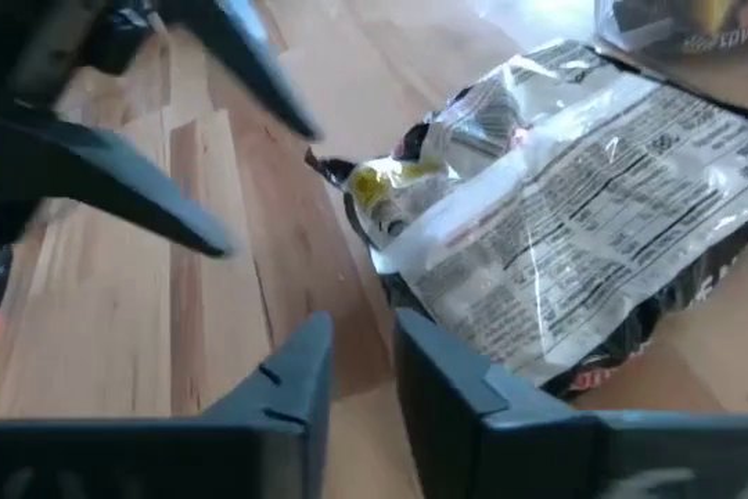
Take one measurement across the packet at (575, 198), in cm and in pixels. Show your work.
Physical size: about 12.4 cm
Edge pixels: (393, 305), (726, 110)
Apparent size = sqrt((726 - 393)^2 + (305 - 110)^2) = 386 px
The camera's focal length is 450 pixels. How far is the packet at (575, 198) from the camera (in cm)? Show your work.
Depth = focal length * physical size / apparent size = 450 * 12.4 / 386 = 14.5 cm
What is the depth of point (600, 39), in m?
0.239
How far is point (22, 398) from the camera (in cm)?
20.3
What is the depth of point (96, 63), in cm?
14.7
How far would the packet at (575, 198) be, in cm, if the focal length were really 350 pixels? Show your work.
Depth = focal length * physical size / apparent size = 350 * 12.4 / 386 = 11.2 cm
